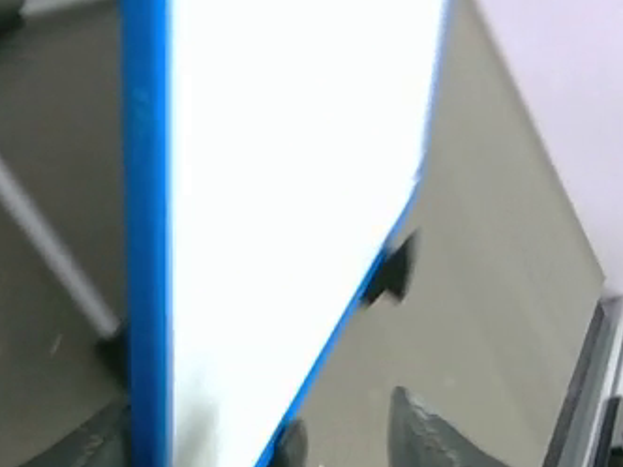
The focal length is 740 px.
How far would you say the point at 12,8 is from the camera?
242 millimetres

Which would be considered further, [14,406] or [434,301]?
[434,301]

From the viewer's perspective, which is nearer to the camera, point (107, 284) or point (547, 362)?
point (107, 284)

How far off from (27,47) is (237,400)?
0.492ft

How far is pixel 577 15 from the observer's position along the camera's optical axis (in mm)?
740

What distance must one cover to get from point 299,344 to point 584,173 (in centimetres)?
64.2

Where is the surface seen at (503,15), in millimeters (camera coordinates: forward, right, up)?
(765, 189, 213)

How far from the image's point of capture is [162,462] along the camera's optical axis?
12.4 centimetres

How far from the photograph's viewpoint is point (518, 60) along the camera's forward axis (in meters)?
0.77

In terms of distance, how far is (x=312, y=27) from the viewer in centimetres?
16.4

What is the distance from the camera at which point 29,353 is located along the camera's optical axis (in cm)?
19.6

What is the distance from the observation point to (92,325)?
21.8cm

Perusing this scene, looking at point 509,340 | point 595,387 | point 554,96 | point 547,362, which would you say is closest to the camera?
point 509,340

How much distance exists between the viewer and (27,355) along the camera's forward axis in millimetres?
195

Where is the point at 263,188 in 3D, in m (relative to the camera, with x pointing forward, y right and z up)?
(0.151, -0.010, 0.009)

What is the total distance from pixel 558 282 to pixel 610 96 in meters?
0.22

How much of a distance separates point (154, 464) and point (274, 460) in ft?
0.28

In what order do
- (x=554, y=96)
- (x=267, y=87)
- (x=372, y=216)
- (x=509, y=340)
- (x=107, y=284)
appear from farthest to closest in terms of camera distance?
(x=554, y=96)
(x=509, y=340)
(x=372, y=216)
(x=107, y=284)
(x=267, y=87)

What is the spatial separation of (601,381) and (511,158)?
0.669ft

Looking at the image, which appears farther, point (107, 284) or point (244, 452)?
point (107, 284)

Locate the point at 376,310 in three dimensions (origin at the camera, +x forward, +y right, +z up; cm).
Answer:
(36.0, 3.1, -3.8)

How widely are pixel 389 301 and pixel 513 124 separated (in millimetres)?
381

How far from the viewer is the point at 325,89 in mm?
184
